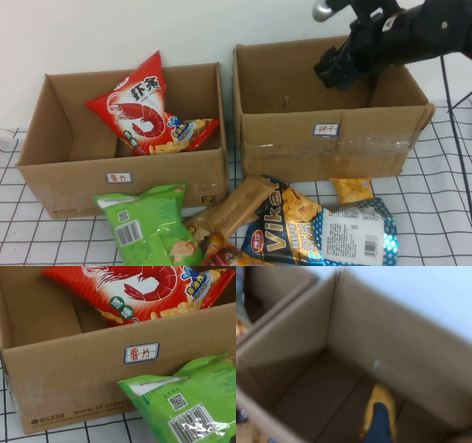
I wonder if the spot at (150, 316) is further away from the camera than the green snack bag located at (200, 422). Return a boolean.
True
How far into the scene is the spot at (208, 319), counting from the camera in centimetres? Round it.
47cm.
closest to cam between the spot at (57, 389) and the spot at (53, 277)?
The spot at (57, 389).
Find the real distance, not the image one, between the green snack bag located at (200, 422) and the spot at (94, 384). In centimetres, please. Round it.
13cm.
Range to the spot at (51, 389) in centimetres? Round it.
48cm.
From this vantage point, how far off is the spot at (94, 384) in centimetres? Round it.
50cm.
